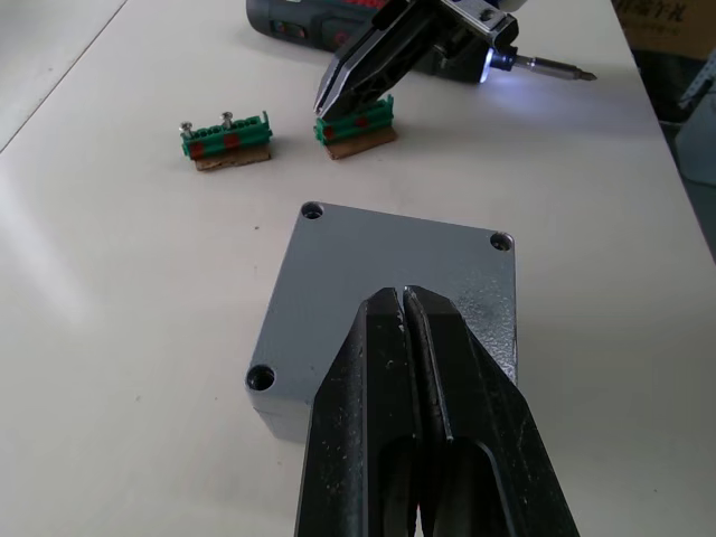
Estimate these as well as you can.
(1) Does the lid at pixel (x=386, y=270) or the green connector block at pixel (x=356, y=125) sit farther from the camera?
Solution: the green connector block
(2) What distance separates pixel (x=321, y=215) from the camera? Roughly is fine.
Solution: approximately 6 inches
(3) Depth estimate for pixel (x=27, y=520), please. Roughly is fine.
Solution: approximately 6 inches
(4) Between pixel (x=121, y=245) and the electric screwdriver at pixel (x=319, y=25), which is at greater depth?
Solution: the electric screwdriver at pixel (x=319, y=25)
